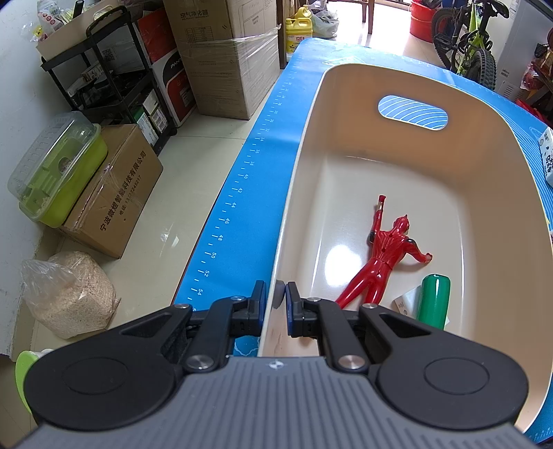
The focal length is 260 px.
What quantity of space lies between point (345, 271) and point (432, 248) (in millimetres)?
97

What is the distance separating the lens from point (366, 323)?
0.079 m

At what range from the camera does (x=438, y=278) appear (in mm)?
180

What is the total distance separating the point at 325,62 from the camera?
0.388m

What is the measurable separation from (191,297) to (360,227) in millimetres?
173

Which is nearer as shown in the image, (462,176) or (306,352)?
(306,352)

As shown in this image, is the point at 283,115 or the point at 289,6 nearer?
the point at 283,115

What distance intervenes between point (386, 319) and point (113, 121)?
3.080 feet

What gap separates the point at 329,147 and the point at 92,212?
25.24 inches

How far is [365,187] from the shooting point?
0.264 m

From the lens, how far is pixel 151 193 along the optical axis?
814 mm

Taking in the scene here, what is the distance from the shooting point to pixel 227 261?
23.5 cm

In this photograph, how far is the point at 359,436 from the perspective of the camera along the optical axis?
0.115 ft

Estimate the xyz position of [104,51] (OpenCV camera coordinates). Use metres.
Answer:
(-0.629, -0.636, 0.612)

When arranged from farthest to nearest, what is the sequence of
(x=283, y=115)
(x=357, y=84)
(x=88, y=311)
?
(x=88, y=311), (x=283, y=115), (x=357, y=84)

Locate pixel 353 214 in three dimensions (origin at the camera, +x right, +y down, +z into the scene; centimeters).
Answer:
(7.5, -1.2, 25.0)

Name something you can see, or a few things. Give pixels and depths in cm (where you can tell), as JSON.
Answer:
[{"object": "green cylinder", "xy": [432, 301], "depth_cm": 17.3}, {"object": "green container", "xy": [58, 170], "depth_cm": 49.0}, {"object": "cream bin", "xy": [512, 193]}, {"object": "black shelf cart", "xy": [104, 79]}]

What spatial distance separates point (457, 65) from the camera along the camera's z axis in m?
0.946
